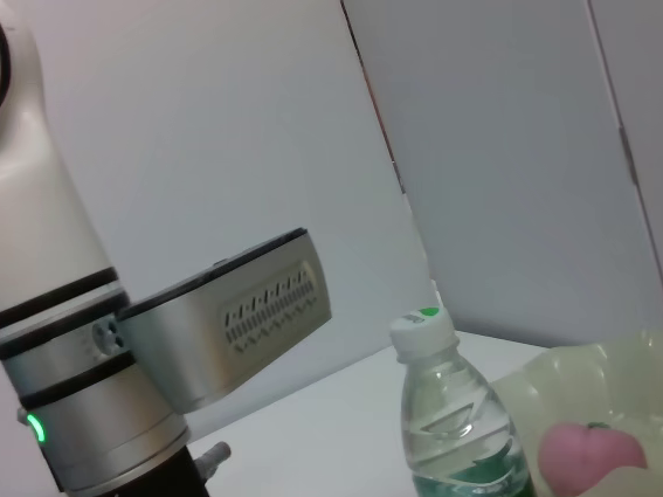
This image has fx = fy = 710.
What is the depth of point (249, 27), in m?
0.849
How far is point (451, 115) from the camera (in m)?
0.765
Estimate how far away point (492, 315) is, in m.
0.853
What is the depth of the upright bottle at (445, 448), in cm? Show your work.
True span ≈ 5.8 cm
Endpoints: (407, 460), (515, 427)
Span in pixels = √((515 − 407)² + (460 − 427)²) = 113 px
Distance from the camera = focal length × true span ÷ span in pixels = 710 × 5.8 ÷ 113 = 36.4 cm
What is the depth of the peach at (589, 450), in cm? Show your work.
True span ≈ 5.9 cm
Endpoints: (541, 471), (628, 434)
Span in pixels = √((628 − 541)² + (471 − 434)²) = 95 px
Distance from the camera = focal length × true span ÷ span in pixels = 710 × 5.9 ÷ 95 = 44.1 cm
